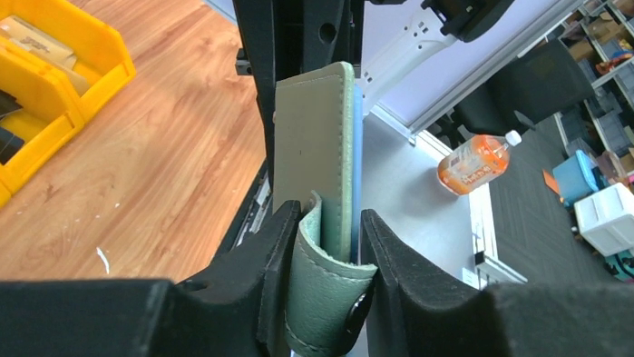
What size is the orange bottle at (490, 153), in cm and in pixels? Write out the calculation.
Physical span ~ 20.6 cm
Opposite edges: (442, 183), (519, 136)
Apparent span = sqrt((519 - 442)**2 + (183 - 136)**2) = 90 px
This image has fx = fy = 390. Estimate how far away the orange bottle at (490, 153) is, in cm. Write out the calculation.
Distance from the camera = focal length * physical span / apparent span = 390 * 20.6 / 90 = 89.3 cm
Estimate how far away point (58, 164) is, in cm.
47.1
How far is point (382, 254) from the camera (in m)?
0.097
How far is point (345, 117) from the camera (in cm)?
12.6
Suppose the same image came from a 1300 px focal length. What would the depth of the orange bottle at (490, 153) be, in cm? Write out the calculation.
Distance from the camera = focal length * physical span / apparent span = 1300 * 20.6 / 90 = 297.6 cm
